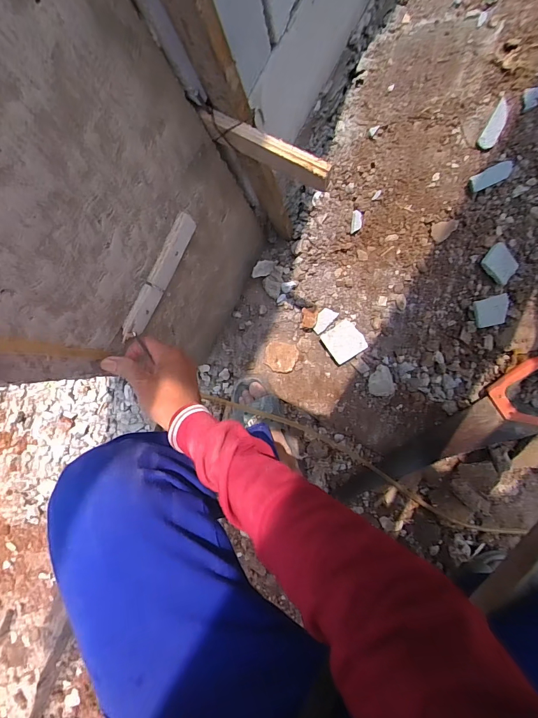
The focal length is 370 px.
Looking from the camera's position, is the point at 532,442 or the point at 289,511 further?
the point at 532,442

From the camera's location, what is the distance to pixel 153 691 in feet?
1.098

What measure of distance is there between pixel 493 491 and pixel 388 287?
1.494ft

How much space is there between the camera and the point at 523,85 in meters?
0.579

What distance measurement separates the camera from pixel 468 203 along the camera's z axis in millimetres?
635

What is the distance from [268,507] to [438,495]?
1.805 feet

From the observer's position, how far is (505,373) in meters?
0.684

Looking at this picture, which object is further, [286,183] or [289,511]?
[286,183]

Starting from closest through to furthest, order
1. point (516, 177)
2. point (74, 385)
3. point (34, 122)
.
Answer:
point (34, 122) < point (516, 177) < point (74, 385)

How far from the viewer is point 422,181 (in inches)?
25.80

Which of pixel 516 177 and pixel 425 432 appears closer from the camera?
pixel 516 177

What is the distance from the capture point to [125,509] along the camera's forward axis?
34.3cm

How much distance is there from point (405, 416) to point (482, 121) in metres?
0.533

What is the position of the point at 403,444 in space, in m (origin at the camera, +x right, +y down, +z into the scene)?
(0.272, 0.174, 0.750)

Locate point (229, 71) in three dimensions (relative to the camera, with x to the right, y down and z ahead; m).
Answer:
(-0.034, -0.244, 0.315)

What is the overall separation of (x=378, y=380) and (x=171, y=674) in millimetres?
564

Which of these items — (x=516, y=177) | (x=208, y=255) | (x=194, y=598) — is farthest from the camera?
(x=516, y=177)

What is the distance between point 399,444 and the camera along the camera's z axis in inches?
30.05

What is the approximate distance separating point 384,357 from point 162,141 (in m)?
0.569

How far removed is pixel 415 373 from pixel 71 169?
2.205ft

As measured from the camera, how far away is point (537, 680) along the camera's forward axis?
398 mm

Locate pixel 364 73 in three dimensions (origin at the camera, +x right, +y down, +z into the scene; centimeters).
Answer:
(16.8, -50.3, 65.3)

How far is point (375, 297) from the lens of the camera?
2.418ft
